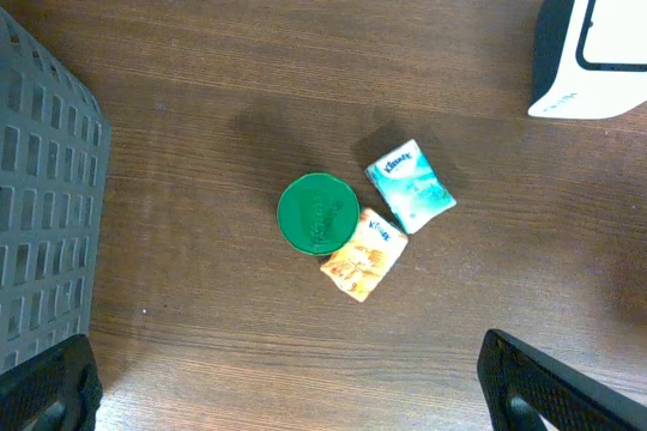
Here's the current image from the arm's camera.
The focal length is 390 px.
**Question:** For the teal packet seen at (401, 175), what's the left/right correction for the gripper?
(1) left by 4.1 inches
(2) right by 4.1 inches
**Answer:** (2) right by 4.1 inches

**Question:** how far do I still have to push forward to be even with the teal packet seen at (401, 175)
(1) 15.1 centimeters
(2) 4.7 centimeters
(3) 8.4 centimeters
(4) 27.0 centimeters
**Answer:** (4) 27.0 centimeters

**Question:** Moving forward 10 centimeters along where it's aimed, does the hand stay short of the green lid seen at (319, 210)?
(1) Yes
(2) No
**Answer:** (1) Yes

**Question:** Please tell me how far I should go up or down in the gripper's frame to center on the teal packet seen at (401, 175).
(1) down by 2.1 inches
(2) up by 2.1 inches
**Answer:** (1) down by 2.1 inches

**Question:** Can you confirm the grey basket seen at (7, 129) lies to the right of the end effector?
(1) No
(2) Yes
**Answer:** (1) No

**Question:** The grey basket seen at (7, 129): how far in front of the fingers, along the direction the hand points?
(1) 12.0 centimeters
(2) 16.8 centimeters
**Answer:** (2) 16.8 centimeters

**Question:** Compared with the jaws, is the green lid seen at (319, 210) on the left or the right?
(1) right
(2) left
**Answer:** (1) right

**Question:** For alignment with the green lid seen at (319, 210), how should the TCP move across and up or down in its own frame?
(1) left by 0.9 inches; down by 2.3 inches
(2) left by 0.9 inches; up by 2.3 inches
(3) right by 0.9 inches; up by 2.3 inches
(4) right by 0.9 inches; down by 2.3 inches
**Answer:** (4) right by 0.9 inches; down by 2.3 inches

